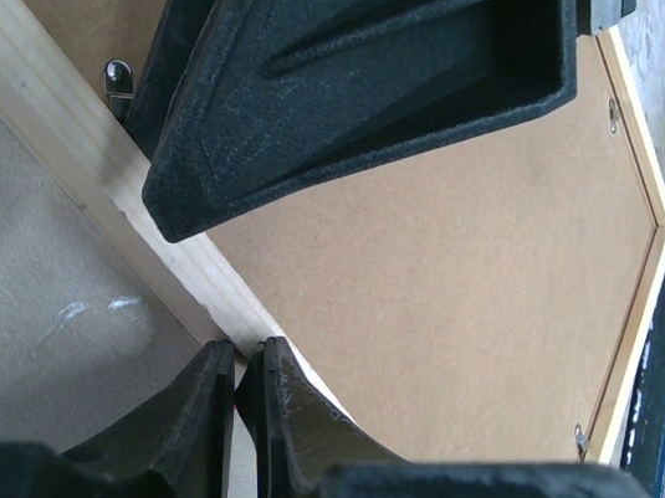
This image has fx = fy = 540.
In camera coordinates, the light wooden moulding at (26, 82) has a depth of 0.106 meters.
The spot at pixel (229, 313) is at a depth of 0.139 meters.
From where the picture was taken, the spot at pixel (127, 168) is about 0.121 meters away.
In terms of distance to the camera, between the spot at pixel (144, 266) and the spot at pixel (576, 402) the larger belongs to the spot at pixel (576, 402).
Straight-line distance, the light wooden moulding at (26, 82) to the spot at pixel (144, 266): 0.051 meters.
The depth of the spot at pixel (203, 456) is 0.084 meters.
